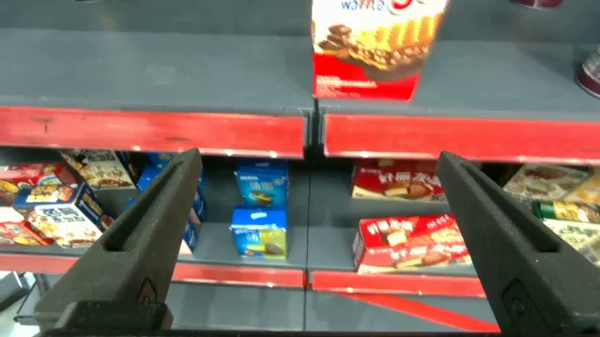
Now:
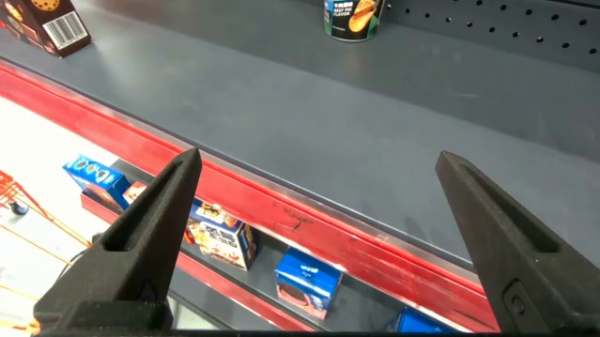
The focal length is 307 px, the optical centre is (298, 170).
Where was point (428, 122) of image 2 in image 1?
[169, 37]
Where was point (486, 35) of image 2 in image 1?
out of view
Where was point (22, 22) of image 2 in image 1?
out of view
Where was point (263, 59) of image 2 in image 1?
[14, 23]
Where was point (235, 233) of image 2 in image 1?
[72, 204]
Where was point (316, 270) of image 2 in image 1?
hidden
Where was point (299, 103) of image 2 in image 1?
[50, 48]
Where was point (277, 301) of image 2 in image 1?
hidden
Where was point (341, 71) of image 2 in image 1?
[93, 19]
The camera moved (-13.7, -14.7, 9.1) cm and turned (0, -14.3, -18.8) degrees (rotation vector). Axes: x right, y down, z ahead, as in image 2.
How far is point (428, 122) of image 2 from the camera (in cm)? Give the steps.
Same point in image 1: (169, 37)
Lens distortion: small
With the camera's turn undone = (169, 37) rotated by (0, 14.3, 18.8) degrees = (297, 23)
Shift in x = 297 − 428 = -131 px
Pixels from centre = 297 − 298 = -1 px
Depth = (focal length × move right − pixels from centre × move ahead) / shift = (307 × (-13.7) − (-1) × 9.1) / (-131) = (-4205.9 − (-9.1)) / (-131) = -4196.8 / (-131) = 32.0 cm
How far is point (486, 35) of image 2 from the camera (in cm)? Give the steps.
Same point in image 1: out of view, so can't triangulate
Depth ≈ 38.6 cm
